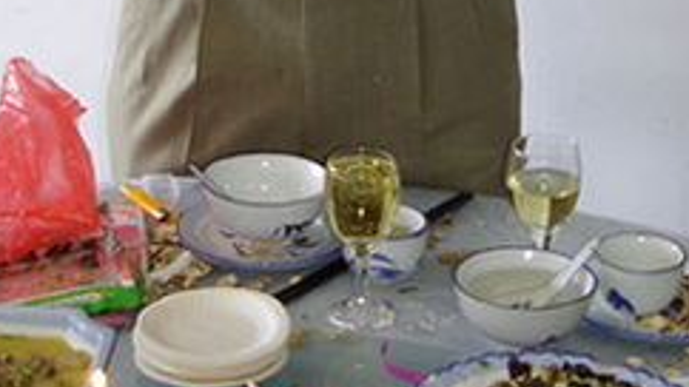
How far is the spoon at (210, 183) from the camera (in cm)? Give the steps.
Edges: (215, 162), (226, 200)
Real span parallel to the image plane ≈ 5.1 cm
Span in the image = √((226 - 215)² + (200 - 162)²) = 40 px
Focal length ≈ 1520 px
Depth = focal length × real span / span in the image = 1520 × 5.1 / 40 = 193.8 cm
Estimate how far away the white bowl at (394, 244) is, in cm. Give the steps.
Edges: (422, 212), (377, 280)
Real span parallel to the image plane ≈ 9.7 cm
Span in the image = √((422 - 377)² + (280 - 212)²) = 82 px
Depth = focal length × real span / span in the image = 1520 × 9.7 / 82 = 179.8 cm
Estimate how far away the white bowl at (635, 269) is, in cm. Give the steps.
Edges: (596, 268), (686, 268)
Real span parallel to the image plane ≈ 10.2 cm
Span in the image = 686 - 596 = 90 px
Depth = focal length × real span / span in the image = 1520 × 10.2 / 90 = 172.3 cm
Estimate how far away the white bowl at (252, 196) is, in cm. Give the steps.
Edges: (202, 194), (324, 194)
Real span parallel to the image plane ≈ 16.0 cm
Span in the image = 324 - 202 = 122 px
Depth = focal length × real span / span in the image = 1520 × 16.0 / 122 = 199.3 cm
